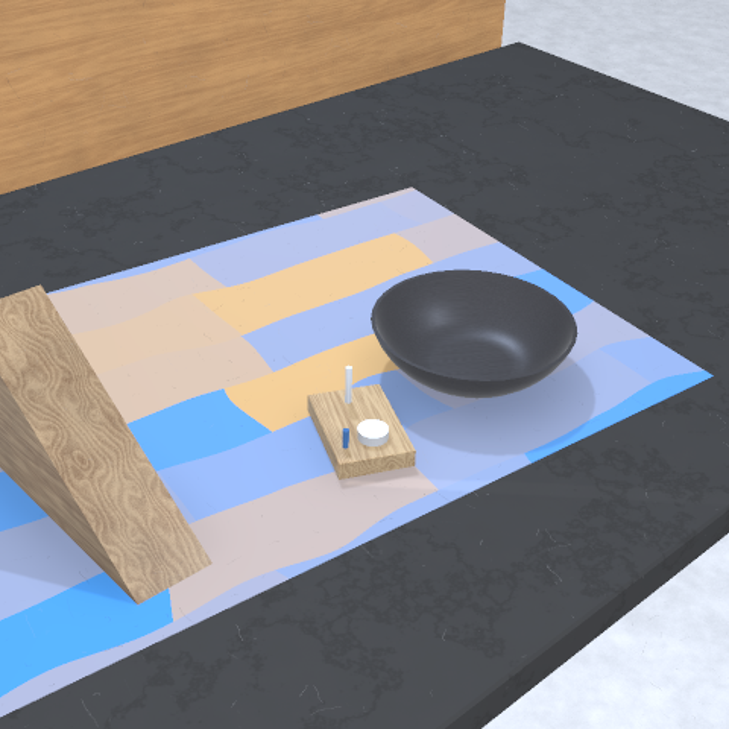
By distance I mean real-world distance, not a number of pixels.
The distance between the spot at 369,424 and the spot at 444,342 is 13.7 centimetres.
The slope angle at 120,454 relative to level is 33°.
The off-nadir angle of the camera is 56°.
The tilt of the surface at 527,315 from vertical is 39°.
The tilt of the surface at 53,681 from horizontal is 1°.
